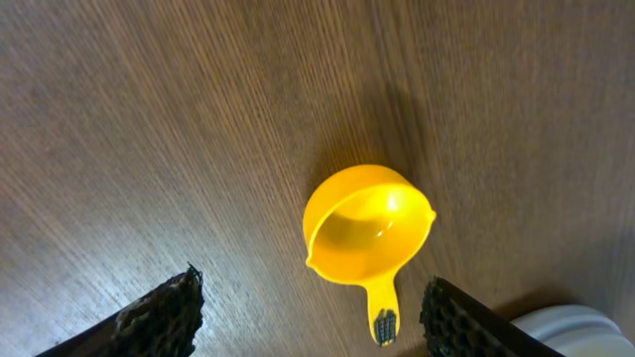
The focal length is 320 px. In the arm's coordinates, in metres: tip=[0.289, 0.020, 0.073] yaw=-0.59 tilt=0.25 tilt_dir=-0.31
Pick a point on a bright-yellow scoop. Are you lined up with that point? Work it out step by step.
Bright-yellow scoop: at (369, 213)
Where the gripper would land: (277, 183)
Gap right in the picture ≈ 0.052 m
Gap up in the picture ≈ -0.022 m
Picture right, in the arm's axes = (cos(yaw), sin(yaw)) = (cos(-0.59), sin(-0.59)) = (0.831, -0.556)
Picture up, in the arm's axes = (-sin(yaw), cos(yaw)) = (0.556, 0.831)
Move = gap right · picture right + gap up · picture up = 0.052 · (0.831, -0.556) + (-0.022) · (0.556, 0.831) = (0.031, -0.047) m
New position = tip + move = (0.289, 0.020) + (0.031, -0.047) = (0.320, -0.027) m
Distance to move = √(0.031² + (-0.047)²) = 0.056 m
Lined up (within 0.02 m)? 0.056 ≥ 0.02, so no
